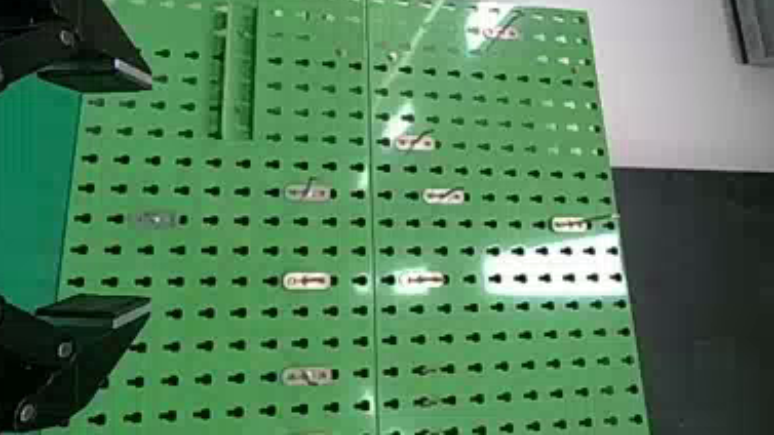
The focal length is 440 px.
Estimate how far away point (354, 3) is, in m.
0.97
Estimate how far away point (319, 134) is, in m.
0.89
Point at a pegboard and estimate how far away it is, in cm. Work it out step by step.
Location: (321, 193)
Endpoints: (72, 200), (610, 200)
Apparent size = 610 − 72 = 538 px
Physical size ≈ 108.5 cm
Depth = focal length × physical size ÷ apparent size = 440 × 108.5 ÷ 538 = 88.7 cm
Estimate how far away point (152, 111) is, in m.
0.85
